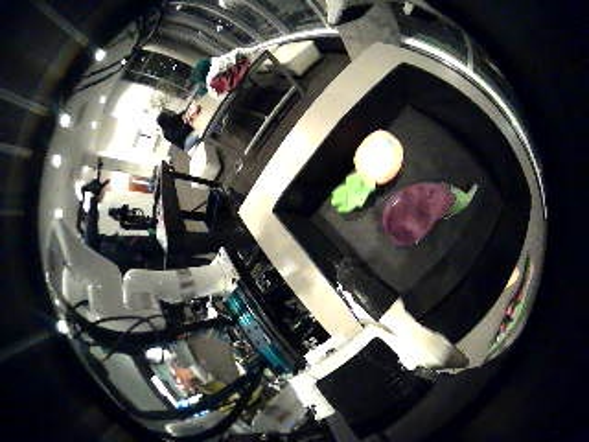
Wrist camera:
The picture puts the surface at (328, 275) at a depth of 0.188 m.
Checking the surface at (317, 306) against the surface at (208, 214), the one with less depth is the surface at (317, 306).
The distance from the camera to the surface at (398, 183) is 0.243 m.
